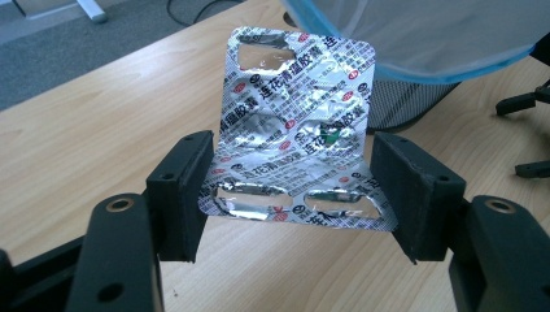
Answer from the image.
### Distance, point (402, 40) to the silver foil blister pack at (298, 122)?
A: 63mm
B: 253mm
C: 126mm
D: 31mm
C

### Can you see whether the silver foil blister pack at (298, 122) or point (78, 137) is farther from the camera?
A: point (78, 137)
B: the silver foil blister pack at (298, 122)
A

### How far away from the viewer does point (275, 247) sit?
A: 162mm
B: 276mm
B

### I'm trying to figure out if point (404, 273) or point (155, 12) is closer to the camera. Which?
A: point (155, 12)
B: point (404, 273)
B

### How far back from the lens is point (471, 233)?
A: 108mm
B: 69mm
C: 44mm
B

